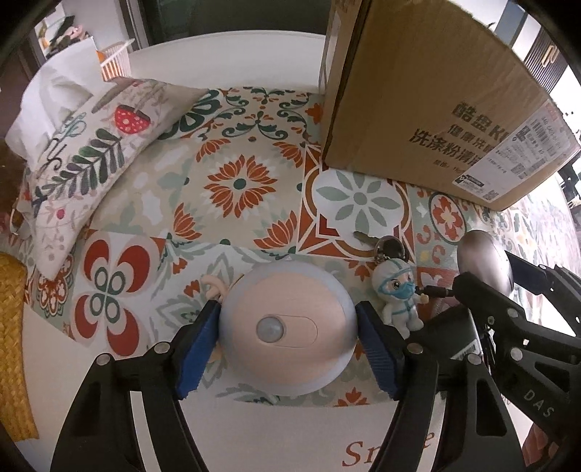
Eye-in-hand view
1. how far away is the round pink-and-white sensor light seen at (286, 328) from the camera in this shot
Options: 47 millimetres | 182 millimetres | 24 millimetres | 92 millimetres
92 millimetres
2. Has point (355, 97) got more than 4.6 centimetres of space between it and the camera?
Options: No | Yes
Yes
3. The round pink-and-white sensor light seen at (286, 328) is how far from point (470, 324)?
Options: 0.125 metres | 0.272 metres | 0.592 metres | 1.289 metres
0.125 metres
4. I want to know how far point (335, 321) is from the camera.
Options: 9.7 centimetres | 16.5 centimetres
9.7 centimetres
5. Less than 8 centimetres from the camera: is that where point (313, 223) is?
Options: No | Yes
No
